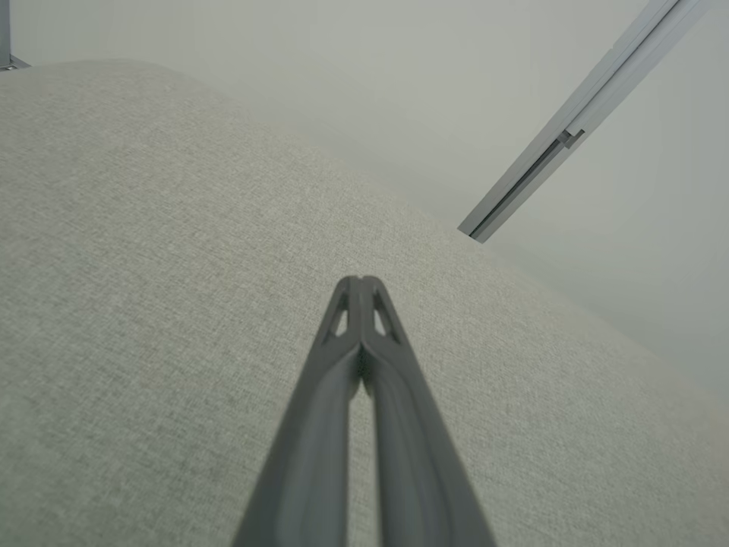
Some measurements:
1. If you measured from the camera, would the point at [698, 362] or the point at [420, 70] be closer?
point at [420, 70]
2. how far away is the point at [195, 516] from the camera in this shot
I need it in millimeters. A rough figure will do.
135
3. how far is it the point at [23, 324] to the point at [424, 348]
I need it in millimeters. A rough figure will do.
205
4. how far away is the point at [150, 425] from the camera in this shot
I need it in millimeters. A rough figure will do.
146
